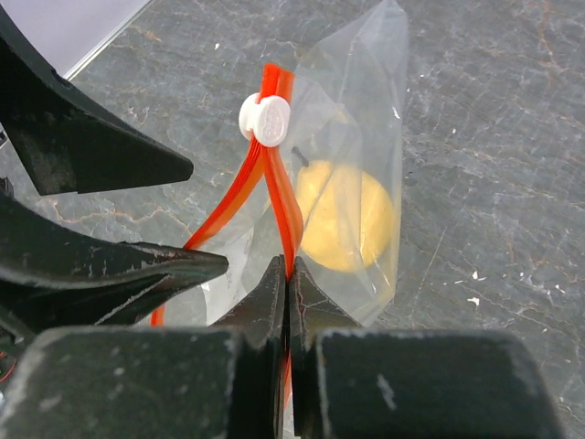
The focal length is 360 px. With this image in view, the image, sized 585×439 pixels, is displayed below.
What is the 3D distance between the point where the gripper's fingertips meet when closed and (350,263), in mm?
235

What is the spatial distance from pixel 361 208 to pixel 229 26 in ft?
1.059

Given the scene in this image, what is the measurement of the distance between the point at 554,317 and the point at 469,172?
0.160 meters

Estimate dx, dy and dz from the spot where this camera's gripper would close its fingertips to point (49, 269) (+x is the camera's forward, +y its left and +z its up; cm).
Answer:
(-6.1, 5.9, 0.5)

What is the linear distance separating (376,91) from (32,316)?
40.7cm

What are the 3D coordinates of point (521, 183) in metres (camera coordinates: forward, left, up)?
(0.364, -0.236, 0.038)

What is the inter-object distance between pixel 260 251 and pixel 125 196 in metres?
0.200

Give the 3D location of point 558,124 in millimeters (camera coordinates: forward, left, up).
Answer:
(371, -280, 101)

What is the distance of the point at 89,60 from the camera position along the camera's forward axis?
535mm

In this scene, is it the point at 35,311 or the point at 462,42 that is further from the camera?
the point at 462,42

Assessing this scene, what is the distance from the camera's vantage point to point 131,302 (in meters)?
0.147

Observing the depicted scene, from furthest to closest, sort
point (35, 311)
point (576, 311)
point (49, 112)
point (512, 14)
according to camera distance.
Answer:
point (512, 14) > point (576, 311) > point (49, 112) > point (35, 311)

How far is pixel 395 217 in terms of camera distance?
1.251 ft

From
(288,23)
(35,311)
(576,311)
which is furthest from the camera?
(288,23)

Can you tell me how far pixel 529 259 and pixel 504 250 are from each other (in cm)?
2.4

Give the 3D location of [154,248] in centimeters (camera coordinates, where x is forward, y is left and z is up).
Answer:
(13.9, 5.4, -1.1)

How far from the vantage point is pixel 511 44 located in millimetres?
403

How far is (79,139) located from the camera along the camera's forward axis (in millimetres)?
158

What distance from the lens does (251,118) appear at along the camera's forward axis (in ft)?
0.360

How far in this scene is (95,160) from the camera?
0.171 meters

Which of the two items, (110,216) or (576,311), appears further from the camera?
(110,216)

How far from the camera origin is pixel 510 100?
0.387 metres

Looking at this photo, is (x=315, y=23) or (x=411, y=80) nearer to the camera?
(x=411, y=80)

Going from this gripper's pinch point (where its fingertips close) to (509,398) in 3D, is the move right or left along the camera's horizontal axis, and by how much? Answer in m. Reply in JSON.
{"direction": "right", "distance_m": 0.021}

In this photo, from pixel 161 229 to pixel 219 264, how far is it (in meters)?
0.294

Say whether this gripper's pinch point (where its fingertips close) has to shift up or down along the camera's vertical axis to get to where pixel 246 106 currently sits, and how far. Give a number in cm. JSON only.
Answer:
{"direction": "up", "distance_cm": 5.3}

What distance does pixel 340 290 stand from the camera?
37.1 cm
